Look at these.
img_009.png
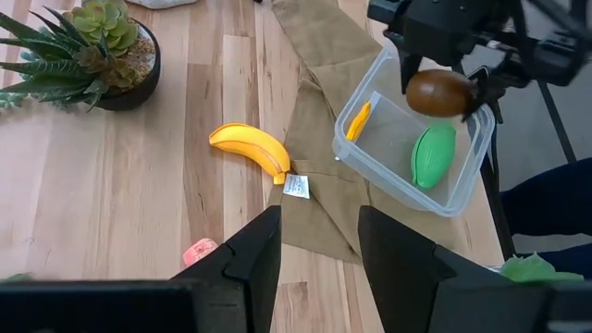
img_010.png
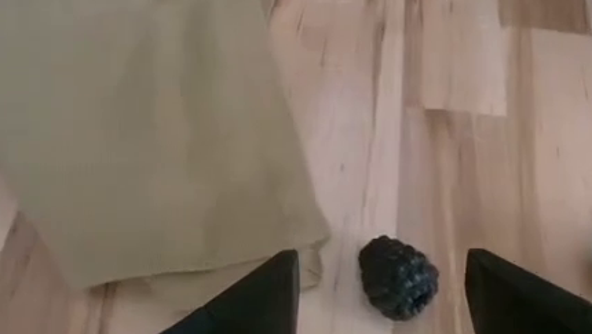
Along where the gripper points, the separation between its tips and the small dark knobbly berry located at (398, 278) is 21 millimetres.
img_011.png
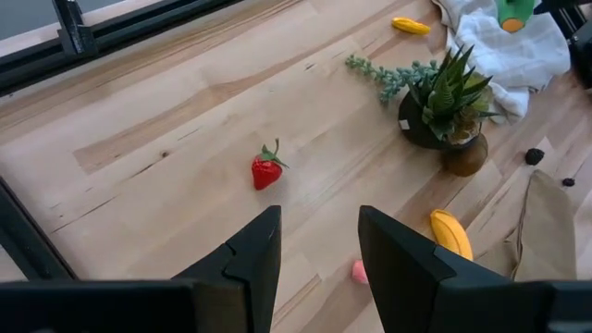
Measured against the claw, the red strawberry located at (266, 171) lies left.
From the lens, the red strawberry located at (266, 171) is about 304 millimetres away.
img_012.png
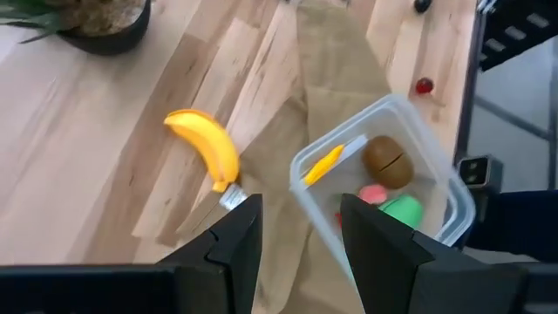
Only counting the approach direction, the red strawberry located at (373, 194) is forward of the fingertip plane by 201 millimetres.
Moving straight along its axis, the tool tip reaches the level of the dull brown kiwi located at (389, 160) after 206 millimetres.
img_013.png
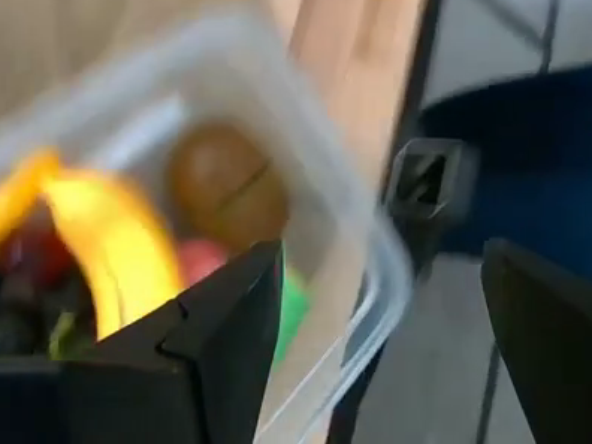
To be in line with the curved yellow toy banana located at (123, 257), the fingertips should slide 88 millimetres to the left.
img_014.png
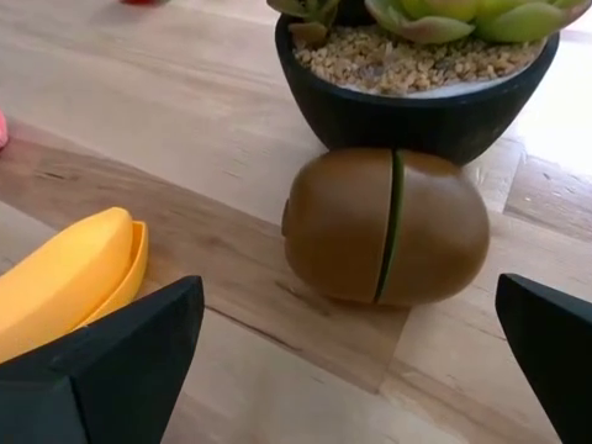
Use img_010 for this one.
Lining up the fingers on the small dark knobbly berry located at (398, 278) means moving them 5 millimetres to the right and 16 millimetres down.
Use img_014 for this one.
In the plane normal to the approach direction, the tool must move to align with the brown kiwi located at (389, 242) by 10 millimetres to the right and 11 millimetres up.
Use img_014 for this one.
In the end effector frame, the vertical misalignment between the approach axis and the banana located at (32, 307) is 13 millimetres down.
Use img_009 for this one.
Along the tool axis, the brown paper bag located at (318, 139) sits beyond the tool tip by 278 millimetres.
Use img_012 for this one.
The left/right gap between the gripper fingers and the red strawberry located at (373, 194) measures 98 millimetres to the right.
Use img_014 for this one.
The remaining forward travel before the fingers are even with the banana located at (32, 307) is 11 millimetres.
